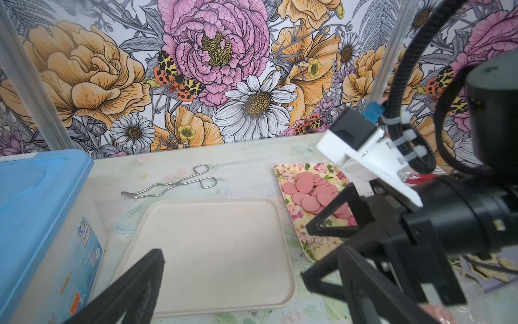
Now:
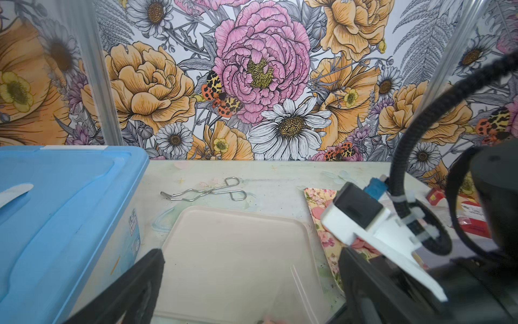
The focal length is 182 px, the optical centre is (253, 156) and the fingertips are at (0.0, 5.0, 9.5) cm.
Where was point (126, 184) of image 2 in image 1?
[62, 193]
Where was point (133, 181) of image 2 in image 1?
[71, 188]
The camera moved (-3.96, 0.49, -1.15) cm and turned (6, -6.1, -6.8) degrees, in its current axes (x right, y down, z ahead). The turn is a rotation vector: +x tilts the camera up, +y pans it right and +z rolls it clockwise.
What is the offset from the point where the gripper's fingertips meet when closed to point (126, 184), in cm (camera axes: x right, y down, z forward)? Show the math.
Same point in image 1: (62, 193)
Lens distortion: small
With the camera's turn undone = (62, 193) rotated by (-6, 6.1, 6.8) degrees = (92, 188)
Parallax in x = 92 − 126 = -34 px
Pixels from centre = 92 − 253 = -161 px
Depth = (focal length × move right − pixels from centre × move ahead) / parallax = (182 × (-3.96) − (-161) × (-1.15)) / (-34) = (-720.72 − 185.15) / (-34) = -905.87 / (-34) = 26.6 cm
Right of the camera ≈ -18.6 cm
Down from the camera ≈ 3.8 cm
Offset = (right, down, depth) − fingertips = (-18.6, 3.8, 26.6) − (0.0, 5.0, 9.5) = (-18.6, -1.2, 17.1) cm
Is that point where the fingertips would close? no
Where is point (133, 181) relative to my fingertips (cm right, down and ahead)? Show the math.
Same point in image 1: (71, 188)
Lens distortion: small
With the camera's turn undone = (71, 188) rotated by (-6, 6.1, 6.8) degrees = (100, 185)
Parallax in x = 100 − 133 = -33 px
Pixels from centre = 100 − 253 = -153 px
Depth = (focal length × move right − pixels from centre × move ahead) / parallax = (182 × (-3.96) − (-153) × (-1.15)) / (-33) = (-720.72 − 175.95) / (-33) = -896.67 / (-33) = 27.2 cm
Right of the camera ≈ -18.0 cm
Down from the camera ≈ 3.5 cm
Offset = (right, down, depth) − fingertips = (-18.0, 3.5, 27.2) − (0.0, 5.0, 9.5) = (-18.0, -1.5, 17.7) cm
Is that point where the fingertips would close? no
